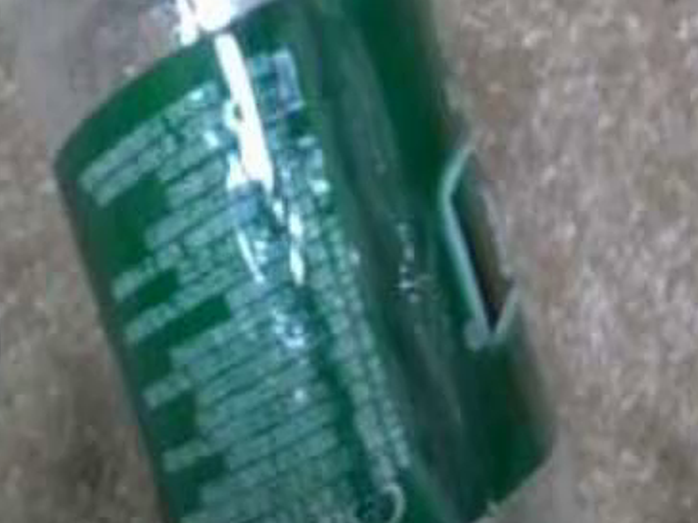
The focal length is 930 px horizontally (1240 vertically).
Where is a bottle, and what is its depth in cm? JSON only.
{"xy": [217, 4], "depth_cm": 11.3}
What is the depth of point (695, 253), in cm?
18.9
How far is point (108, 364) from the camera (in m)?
0.16
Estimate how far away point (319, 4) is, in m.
0.11
